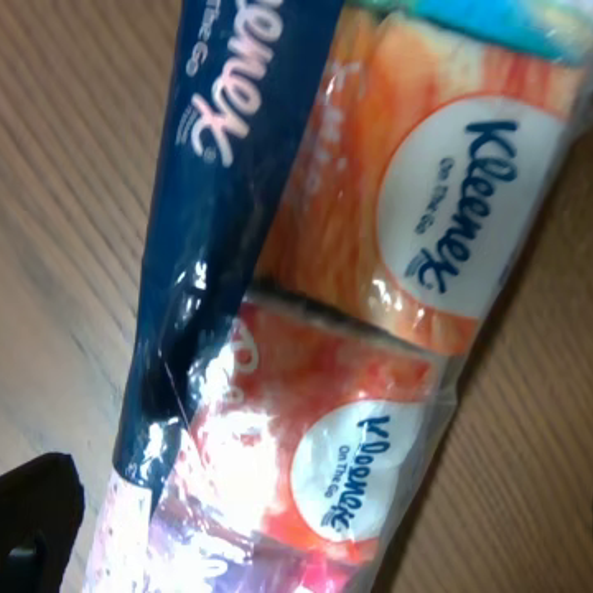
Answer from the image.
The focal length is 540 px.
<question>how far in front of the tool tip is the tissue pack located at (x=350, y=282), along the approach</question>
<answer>2.2 centimetres</answer>
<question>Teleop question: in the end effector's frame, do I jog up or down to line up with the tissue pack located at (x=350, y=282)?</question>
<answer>up</answer>
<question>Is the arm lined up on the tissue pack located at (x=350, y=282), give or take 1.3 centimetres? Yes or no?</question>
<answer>no</answer>
